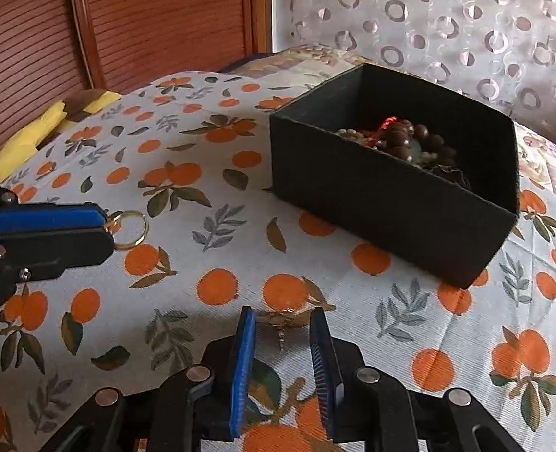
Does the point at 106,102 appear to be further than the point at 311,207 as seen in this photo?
Yes

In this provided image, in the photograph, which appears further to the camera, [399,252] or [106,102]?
[106,102]

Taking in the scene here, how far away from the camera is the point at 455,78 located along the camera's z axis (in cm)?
147.5

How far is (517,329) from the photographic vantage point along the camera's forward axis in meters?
0.116

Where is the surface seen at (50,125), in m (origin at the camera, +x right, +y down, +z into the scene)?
(-0.403, -0.185, 0.401)

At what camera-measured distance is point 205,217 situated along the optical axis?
175mm

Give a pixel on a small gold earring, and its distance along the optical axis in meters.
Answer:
(281, 321), 0.130 meters

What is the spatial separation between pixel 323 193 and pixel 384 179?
0.127ft

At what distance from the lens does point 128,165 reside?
8.59 inches

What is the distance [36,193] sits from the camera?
205 mm

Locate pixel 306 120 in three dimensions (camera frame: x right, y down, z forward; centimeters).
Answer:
(1.7, -6.3, 17.2)

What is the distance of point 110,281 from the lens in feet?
0.475

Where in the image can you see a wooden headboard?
(87, 0)

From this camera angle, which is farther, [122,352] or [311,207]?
[311,207]

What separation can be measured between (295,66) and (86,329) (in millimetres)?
1111

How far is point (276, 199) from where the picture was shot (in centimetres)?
18.4

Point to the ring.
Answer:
(130, 228)

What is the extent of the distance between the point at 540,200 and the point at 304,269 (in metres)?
0.217

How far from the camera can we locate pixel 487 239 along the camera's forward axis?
10.7cm

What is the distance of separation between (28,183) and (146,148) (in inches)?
5.35
